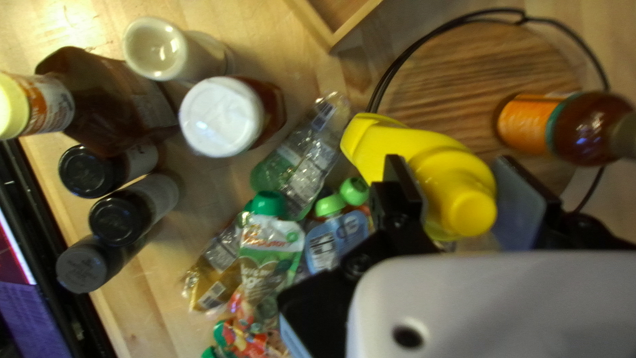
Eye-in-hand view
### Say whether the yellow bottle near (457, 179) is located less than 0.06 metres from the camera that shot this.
No

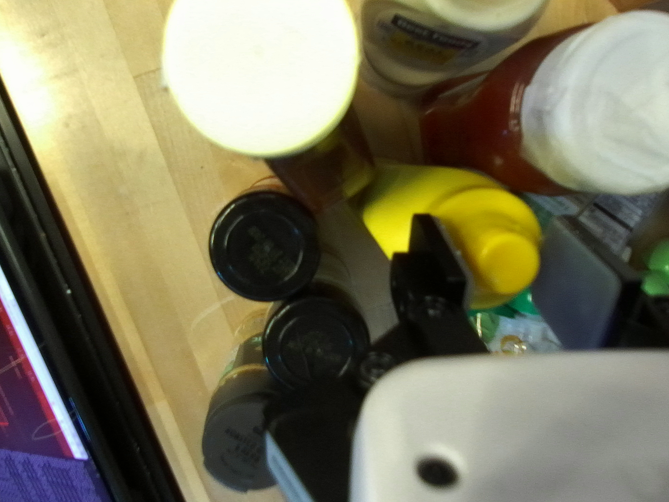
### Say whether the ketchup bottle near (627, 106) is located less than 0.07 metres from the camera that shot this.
No

